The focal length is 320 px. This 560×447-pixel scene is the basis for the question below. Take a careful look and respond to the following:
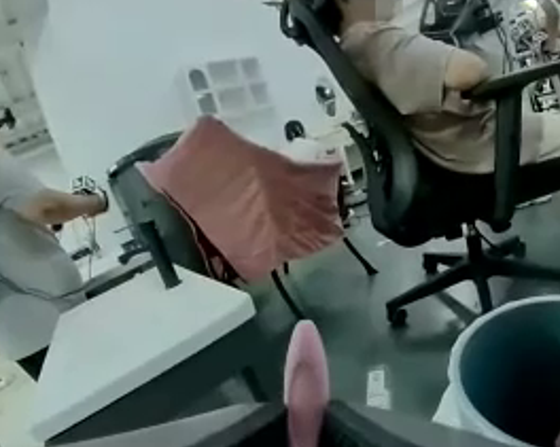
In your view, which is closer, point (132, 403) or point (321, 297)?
point (132, 403)

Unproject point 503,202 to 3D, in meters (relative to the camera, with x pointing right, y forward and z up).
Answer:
(0.521, 0.653, 0.056)

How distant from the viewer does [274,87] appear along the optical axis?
151.14 inches

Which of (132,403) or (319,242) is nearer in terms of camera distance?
(132,403)

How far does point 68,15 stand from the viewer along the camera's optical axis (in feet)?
8.231

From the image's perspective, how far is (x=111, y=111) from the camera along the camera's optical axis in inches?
107.62

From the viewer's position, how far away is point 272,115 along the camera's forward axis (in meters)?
3.786

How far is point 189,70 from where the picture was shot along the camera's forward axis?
323.1 cm

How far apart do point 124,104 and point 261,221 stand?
2.427m

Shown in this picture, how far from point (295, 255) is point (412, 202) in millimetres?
572

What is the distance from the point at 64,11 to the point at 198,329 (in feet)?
11.531

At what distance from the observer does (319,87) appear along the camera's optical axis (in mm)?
4313

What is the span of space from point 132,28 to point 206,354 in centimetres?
355.1

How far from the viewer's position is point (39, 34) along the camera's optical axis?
2040mm

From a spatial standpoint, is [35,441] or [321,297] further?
[321,297]

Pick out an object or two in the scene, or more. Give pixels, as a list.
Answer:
- dark cup (482,403)

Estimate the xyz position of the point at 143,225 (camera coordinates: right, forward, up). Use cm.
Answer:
(-34.5, 78.6, -0.3)

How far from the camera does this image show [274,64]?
3.876m
